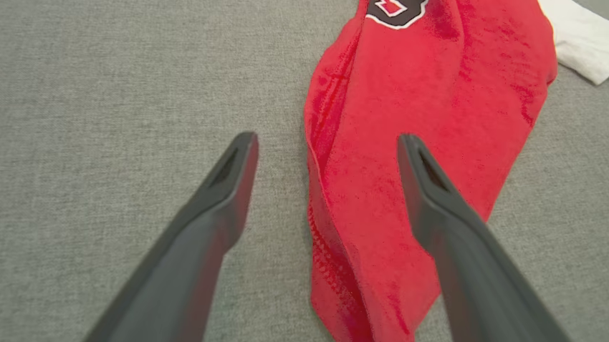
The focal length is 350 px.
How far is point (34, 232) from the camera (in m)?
0.142
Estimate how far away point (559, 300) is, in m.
0.167
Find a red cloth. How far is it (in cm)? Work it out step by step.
Location: (435, 70)
Edges: (312, 79), (505, 176)
Span in pixels = √((505 - 312)² + (176 - 79)²) = 216 px
Actual span ≈ 12.2 cm
Distance from the camera = focal length · actual span / span in pixels = 350 · 12.2 / 216 = 19.8 cm
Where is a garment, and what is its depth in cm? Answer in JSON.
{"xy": [597, 49], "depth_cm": 28.1}
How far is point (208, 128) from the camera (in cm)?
18.5
